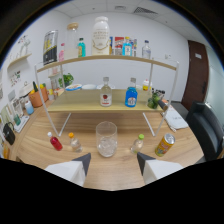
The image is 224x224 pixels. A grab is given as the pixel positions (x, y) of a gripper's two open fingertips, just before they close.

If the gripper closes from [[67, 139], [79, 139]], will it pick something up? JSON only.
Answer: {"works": true}

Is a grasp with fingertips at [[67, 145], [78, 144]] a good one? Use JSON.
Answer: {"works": false, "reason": "slips"}

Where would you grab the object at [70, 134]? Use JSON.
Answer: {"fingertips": [[68, 140], [78, 139]]}

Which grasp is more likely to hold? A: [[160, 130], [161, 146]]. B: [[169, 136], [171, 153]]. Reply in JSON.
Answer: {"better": "B", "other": "blocked"}

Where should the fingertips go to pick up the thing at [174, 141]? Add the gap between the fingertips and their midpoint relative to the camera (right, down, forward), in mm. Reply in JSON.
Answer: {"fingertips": [[162, 135], [169, 151]], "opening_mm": 82, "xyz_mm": [207, 118, 274]}

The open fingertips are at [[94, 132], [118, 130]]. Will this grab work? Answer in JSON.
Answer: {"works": true}

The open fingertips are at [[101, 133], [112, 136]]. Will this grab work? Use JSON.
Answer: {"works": false, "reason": "too_narrow"}

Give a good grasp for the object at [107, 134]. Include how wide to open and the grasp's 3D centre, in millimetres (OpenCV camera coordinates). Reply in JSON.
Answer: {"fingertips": [[93, 135], [119, 134]], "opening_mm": 81, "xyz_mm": [-17, 70, 263]}

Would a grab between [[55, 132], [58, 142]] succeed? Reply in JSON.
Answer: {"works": false, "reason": "slips"}

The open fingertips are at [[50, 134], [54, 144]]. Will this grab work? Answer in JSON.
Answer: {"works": true}

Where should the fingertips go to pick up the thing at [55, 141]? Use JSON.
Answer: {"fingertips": [[50, 143], [53, 134]]}

